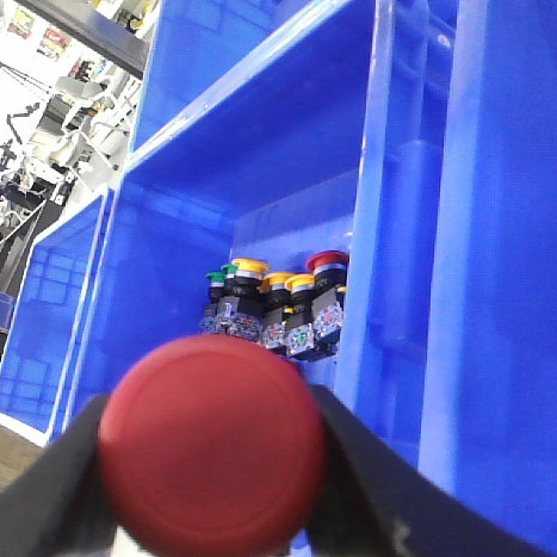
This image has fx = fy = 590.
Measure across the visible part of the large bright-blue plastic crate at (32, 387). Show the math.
Real size ≈ 31.4 cm
Edges: (21, 433), (76, 213)
Size in pixels = sqrt((76 - 21)^2 + (433 - 213)^2) = 227 px
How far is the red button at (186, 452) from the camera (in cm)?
9.1
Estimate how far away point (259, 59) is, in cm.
44.5
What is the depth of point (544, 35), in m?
0.27
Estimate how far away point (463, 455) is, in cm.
21.1
